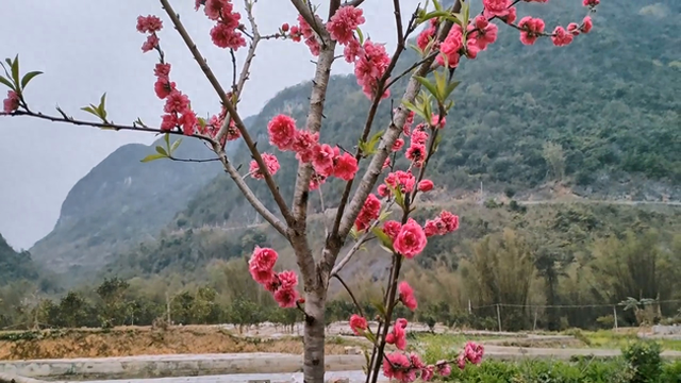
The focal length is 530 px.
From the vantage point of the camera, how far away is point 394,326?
85cm

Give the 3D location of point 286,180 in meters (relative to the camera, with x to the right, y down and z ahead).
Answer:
(-1.51, -0.31, 14.98)

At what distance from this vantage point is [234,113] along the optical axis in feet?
2.44

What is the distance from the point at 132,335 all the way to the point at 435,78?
6.77m

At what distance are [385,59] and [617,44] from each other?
90.7ft

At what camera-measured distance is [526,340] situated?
21.4 feet

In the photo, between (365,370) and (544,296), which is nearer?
(365,370)

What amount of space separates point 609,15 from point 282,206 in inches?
1269

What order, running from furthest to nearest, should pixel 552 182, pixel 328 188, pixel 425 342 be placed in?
pixel 552 182
pixel 328 188
pixel 425 342

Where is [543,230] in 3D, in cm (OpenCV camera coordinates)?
(559, 107, 1467)

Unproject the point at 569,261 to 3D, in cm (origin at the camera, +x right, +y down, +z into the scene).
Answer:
(507, 154, 1177)

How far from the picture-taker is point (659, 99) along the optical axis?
20156mm

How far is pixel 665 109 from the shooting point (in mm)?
19516

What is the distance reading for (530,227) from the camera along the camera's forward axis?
15.1 m

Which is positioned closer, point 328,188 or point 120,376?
point 120,376

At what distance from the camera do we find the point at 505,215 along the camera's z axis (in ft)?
52.6

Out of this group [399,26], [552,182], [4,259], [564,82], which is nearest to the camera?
[399,26]

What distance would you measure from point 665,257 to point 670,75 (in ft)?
51.8

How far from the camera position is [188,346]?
6344 mm

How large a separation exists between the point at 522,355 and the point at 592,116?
733 inches

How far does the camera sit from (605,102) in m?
21.0

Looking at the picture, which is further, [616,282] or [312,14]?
[616,282]

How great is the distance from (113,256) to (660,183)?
2079 cm
